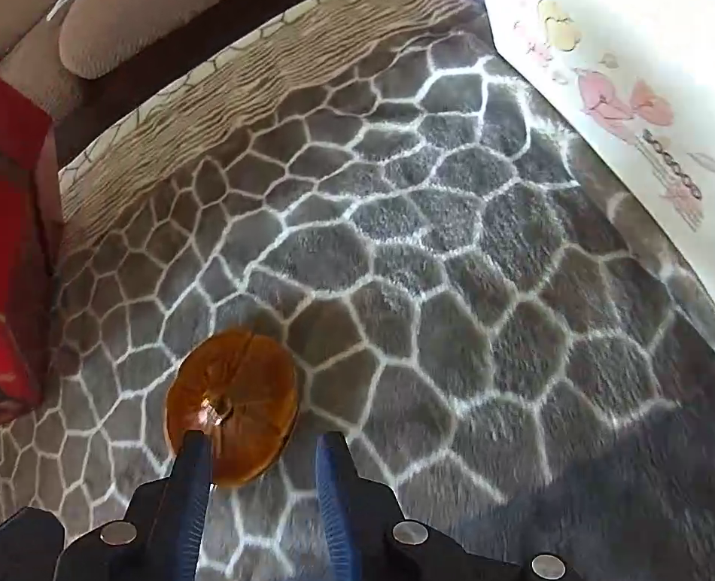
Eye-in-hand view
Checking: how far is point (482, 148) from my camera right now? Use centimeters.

19.4 cm.

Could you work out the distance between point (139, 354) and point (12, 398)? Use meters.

0.094 m.

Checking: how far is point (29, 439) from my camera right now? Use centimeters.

22.8 cm.

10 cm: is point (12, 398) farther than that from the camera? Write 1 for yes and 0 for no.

1

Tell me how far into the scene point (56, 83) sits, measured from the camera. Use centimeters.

67.2 cm.

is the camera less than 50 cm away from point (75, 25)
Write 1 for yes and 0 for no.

0

